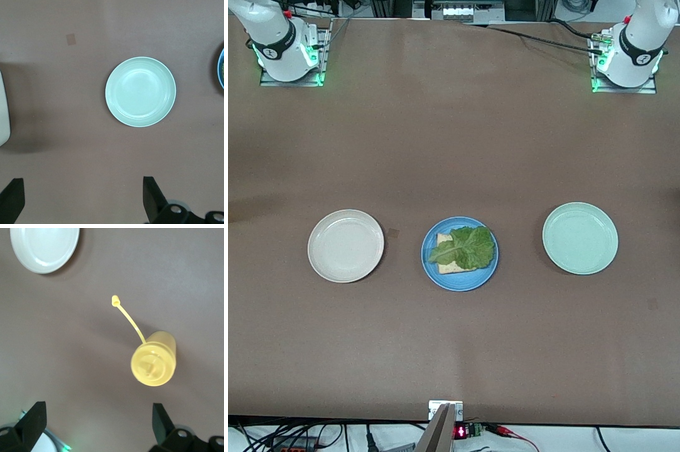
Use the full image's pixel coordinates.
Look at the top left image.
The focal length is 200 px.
Prompt: From the fingertips, how far forward (along the gripper axis) is the mint-green plate seen at column 140, row 90?
Response: It's 42 cm.

Prompt: Please report the left/right offset of the mint-green plate seen at column 140, row 90 from the gripper.
Response: About 13 cm to the right.

